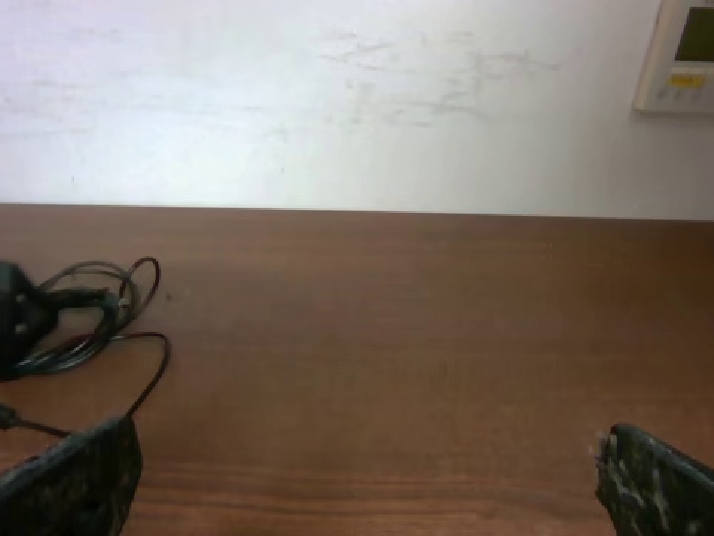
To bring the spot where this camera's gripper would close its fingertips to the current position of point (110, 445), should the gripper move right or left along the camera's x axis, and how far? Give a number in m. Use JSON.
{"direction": "left", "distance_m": 0.047}

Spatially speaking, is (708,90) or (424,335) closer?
(424,335)

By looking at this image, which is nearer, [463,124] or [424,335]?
[424,335]

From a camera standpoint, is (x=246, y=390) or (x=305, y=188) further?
(x=305, y=188)

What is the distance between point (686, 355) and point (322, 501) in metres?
0.319

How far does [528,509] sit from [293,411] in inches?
6.20

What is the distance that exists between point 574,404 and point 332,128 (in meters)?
0.405

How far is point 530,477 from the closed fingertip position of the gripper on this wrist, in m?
0.234

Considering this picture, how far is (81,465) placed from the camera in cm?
7.8

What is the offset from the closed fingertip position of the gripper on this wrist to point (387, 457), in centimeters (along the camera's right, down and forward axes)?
(1.6, 8.3, 20.3)

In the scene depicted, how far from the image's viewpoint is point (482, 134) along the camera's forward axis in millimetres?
581

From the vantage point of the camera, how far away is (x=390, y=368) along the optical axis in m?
0.370

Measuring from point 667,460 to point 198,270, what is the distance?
46.9 centimetres

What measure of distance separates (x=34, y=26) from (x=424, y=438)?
1.931ft

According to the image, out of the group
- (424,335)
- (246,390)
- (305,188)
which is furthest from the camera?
(305,188)

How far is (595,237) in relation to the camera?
57.8 centimetres

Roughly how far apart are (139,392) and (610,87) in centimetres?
57.8

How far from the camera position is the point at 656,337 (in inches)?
15.99

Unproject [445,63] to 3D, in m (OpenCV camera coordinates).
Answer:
(0.101, -0.233, 0.544)

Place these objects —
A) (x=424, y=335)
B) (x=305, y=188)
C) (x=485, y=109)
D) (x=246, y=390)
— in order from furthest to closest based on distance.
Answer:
(x=305, y=188) > (x=485, y=109) > (x=424, y=335) > (x=246, y=390)

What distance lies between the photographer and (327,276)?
0.488 meters

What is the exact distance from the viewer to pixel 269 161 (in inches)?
23.73

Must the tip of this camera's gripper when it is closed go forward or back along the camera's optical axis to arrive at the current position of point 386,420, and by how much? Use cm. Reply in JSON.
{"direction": "forward", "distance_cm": 22.9}

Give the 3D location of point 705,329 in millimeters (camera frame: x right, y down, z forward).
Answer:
(313, 55, 418)

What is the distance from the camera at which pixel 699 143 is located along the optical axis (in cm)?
57.9

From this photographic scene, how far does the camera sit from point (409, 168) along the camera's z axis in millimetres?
603

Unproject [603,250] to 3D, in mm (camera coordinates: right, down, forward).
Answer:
(287, -20, 550)
